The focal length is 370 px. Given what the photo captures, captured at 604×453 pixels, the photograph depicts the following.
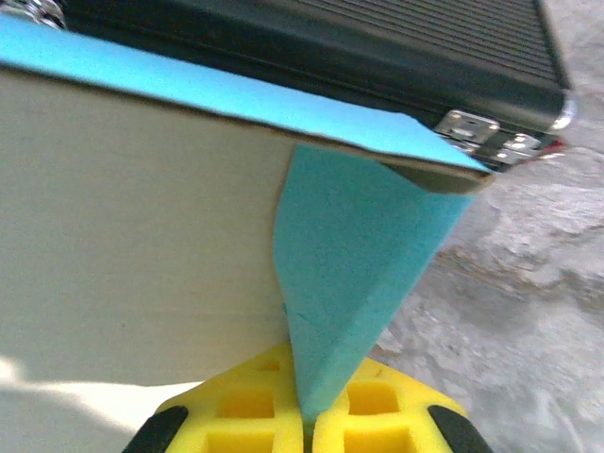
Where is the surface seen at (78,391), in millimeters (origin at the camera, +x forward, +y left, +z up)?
(132, 81, -59)

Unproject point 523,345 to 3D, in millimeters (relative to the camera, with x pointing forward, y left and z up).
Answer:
(187, -113, -61)

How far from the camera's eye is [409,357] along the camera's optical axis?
0.169 meters

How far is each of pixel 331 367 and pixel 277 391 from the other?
0.015 meters

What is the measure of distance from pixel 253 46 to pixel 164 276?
4.12 inches

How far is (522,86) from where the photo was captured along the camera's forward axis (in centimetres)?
16.9

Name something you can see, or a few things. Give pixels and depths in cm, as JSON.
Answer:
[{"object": "paper box", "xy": [363, 227], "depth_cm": 5.5}]

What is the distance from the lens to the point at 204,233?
9.2 centimetres

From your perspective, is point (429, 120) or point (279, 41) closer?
point (279, 41)

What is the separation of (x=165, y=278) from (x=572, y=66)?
0.374m

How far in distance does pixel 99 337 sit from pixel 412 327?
132 mm

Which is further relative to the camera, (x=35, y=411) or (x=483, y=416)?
(x=483, y=416)

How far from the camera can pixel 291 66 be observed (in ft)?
0.521

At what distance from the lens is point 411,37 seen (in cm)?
16.2

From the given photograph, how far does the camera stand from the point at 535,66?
0.579 feet

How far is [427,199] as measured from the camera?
0.045 metres

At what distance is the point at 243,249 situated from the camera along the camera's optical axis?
0.311 feet

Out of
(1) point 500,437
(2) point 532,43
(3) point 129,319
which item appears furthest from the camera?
(2) point 532,43
